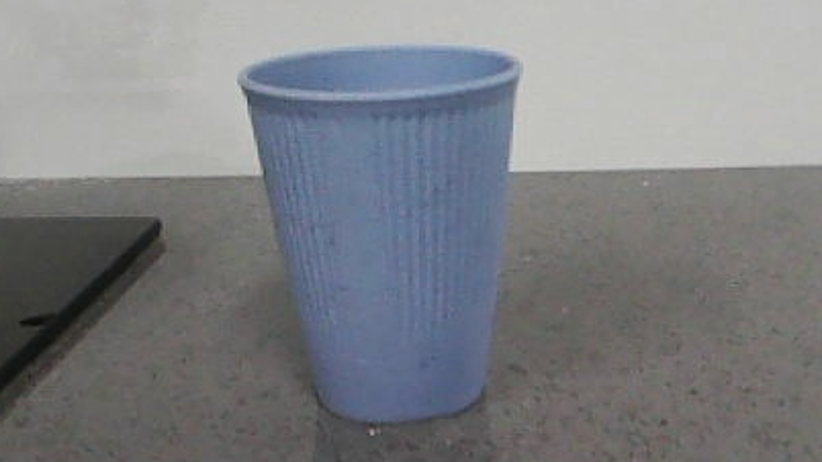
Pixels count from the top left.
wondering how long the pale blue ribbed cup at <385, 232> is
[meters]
0.121

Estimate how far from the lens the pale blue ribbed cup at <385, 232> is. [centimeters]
27.0

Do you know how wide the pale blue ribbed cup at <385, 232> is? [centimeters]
6.5

